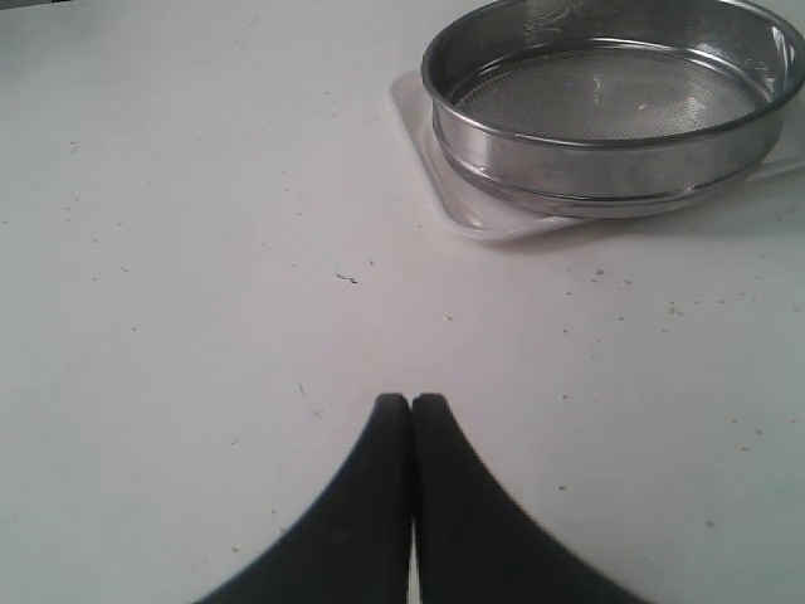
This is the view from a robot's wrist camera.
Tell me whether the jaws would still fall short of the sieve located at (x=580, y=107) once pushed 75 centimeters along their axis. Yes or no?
No.
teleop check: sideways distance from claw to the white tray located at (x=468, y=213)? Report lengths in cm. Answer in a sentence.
With respect to the gripper tips, the lateral displacement of the white tray located at (x=468, y=213) is 3.7 centimeters to the right.
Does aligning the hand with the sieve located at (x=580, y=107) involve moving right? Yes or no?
Yes.
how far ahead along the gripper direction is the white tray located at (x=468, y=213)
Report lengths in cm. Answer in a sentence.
The white tray located at (x=468, y=213) lies ahead of the gripper tips, along the gripper axis, by 24.1 centimeters.
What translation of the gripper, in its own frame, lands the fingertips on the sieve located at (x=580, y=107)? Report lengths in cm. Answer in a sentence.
In the gripper's frame, the offset from the fingertips to the sieve located at (x=580, y=107) is 11.6 centimeters to the right, 3.1 centimeters up and 31.7 centimeters forward.
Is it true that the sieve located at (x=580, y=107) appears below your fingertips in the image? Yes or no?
No.
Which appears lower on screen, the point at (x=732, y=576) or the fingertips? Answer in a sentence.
In the frame, the point at (x=732, y=576) appears lower than the fingertips.
